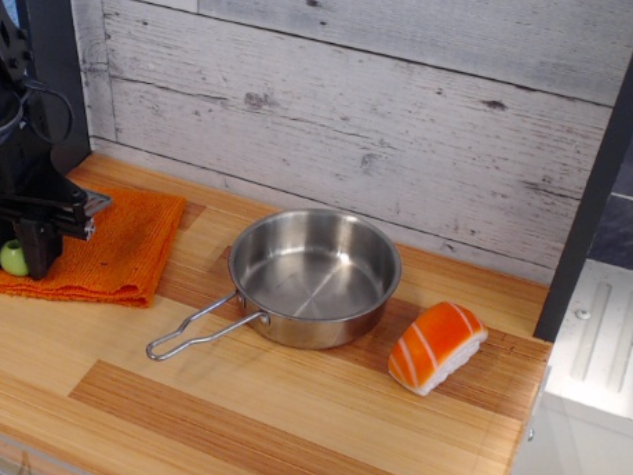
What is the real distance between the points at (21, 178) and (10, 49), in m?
0.078
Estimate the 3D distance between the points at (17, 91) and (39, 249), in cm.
9.4
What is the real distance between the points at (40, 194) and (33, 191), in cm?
0.5
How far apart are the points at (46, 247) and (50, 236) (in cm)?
0.7
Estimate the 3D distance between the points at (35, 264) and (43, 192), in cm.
5.2
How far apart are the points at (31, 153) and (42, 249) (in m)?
0.054
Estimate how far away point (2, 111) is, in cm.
41.9
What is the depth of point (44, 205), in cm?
46.9
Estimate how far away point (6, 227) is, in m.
0.516
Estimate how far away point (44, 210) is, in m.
0.466
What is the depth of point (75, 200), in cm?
45.6
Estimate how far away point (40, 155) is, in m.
0.473
